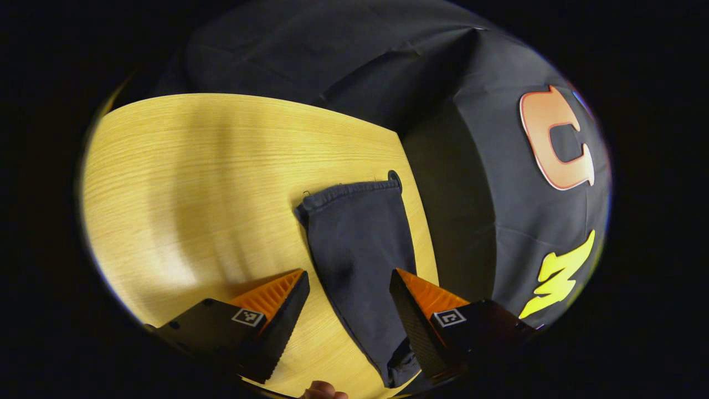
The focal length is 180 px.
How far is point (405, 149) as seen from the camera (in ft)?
1.388

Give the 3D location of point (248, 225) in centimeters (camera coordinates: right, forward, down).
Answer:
(-7.5, 11.0, 1.8)

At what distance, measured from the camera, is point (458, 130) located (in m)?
0.307

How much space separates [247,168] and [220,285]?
3.95 inches

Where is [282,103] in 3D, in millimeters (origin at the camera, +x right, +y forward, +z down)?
(-79, 160, -127)

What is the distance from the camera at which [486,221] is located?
1.048ft

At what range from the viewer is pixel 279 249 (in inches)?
4.92

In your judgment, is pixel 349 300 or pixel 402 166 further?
pixel 402 166

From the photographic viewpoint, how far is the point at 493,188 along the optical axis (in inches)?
11.49

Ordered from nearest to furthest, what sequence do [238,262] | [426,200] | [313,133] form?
[238,262], [313,133], [426,200]

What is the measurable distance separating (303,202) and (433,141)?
1.165 ft

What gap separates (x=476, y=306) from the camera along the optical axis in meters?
0.061

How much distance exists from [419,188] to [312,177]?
33.5 centimetres

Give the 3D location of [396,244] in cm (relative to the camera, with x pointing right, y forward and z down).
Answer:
(6.6, 25.3, 7.0)

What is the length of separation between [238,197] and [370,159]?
216 mm

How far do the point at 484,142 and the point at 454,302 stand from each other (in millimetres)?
365

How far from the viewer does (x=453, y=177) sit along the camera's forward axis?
1.161 feet

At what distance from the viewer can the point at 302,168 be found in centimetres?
16.4

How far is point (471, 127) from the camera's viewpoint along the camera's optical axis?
0.934 feet

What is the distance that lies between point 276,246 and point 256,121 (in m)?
0.129

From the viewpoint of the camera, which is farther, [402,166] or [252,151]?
[402,166]

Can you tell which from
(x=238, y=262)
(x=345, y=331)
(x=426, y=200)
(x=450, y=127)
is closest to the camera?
(x=238, y=262)

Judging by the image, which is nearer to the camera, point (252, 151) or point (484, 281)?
point (252, 151)
